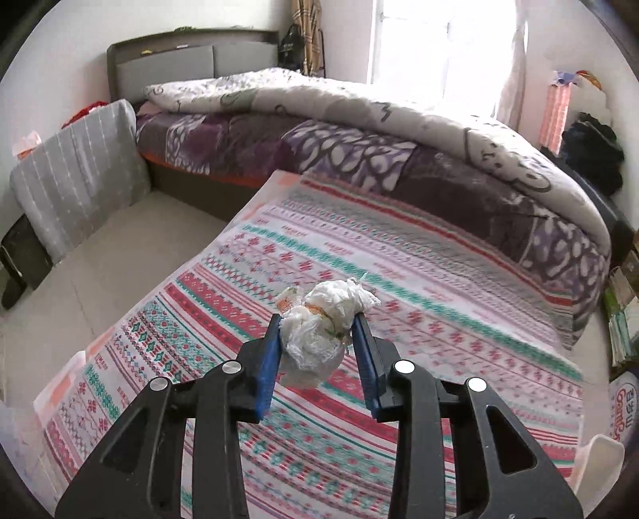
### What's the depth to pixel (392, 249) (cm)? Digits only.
33.4

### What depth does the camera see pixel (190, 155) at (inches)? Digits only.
25.7

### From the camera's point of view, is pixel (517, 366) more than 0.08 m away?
yes

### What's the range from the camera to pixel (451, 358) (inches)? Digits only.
8.7

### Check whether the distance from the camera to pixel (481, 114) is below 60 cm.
no

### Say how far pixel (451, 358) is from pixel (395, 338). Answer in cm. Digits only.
6.9

